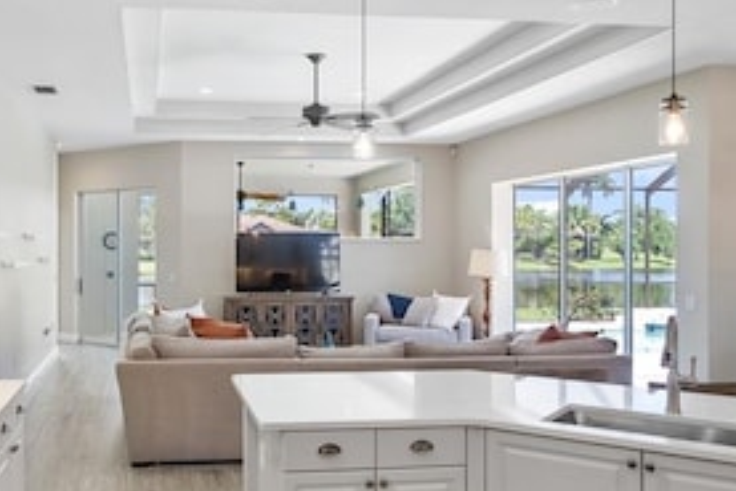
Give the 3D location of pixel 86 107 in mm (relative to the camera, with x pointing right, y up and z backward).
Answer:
(-2851, 1388, -7617)

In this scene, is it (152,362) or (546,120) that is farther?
(546,120)

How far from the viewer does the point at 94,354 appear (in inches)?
400

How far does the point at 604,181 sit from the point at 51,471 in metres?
6.02

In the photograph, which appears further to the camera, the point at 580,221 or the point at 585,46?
the point at 580,221

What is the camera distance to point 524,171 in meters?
9.16

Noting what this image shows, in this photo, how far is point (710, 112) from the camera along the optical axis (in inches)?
258

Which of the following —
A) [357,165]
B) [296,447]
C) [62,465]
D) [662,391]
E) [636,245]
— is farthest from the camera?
[357,165]

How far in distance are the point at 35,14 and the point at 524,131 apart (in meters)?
5.85

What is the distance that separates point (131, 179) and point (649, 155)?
20.6 feet

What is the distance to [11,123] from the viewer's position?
6539mm

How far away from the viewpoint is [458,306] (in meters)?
9.64

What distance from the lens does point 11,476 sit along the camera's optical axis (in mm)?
3046

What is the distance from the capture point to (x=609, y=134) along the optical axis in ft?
25.4

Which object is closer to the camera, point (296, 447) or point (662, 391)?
point (296, 447)

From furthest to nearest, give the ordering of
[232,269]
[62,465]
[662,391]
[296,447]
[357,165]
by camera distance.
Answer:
1. [357,165]
2. [232,269]
3. [62,465]
4. [662,391]
5. [296,447]

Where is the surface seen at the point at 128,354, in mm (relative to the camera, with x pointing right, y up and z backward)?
(-1704, -773, -5299)

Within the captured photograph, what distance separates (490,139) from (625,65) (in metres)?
3.39

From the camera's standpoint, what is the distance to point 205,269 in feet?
32.1

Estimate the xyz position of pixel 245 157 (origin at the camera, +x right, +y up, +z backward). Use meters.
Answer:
(-1.61, 1.11, -9.98)

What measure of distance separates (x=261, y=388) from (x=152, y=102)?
6.00m

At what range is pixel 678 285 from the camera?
6908 mm

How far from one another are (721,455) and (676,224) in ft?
15.6
